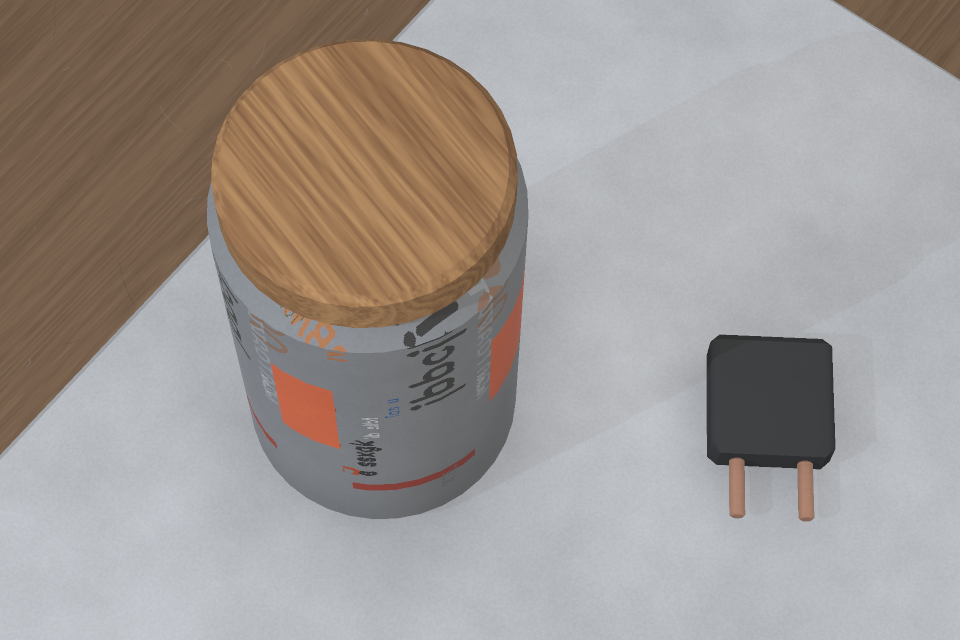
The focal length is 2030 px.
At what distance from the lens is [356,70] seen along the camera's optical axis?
46.4 cm

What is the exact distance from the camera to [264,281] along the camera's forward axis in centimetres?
44.8

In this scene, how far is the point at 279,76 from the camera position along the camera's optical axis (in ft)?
1.521

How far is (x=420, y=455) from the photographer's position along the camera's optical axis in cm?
51.9

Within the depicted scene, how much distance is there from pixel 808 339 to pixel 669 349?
0.132ft

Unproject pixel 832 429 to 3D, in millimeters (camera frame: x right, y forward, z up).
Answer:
(98, 562, -30)

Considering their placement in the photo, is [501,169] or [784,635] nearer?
[501,169]

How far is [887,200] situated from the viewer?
0.608 metres

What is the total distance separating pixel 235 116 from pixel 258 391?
3.29 inches

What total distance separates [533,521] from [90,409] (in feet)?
0.426

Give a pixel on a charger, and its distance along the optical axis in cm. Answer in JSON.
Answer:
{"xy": [770, 410], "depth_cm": 56.3}

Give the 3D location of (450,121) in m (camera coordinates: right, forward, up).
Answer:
(-0.007, 0.459, 0.045)

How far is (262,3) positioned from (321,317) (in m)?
1.043

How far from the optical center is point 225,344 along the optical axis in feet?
1.923

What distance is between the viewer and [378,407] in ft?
1.593

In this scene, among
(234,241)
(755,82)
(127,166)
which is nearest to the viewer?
(234,241)

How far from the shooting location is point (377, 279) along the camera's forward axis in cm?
44.2

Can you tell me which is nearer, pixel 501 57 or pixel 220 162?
pixel 220 162
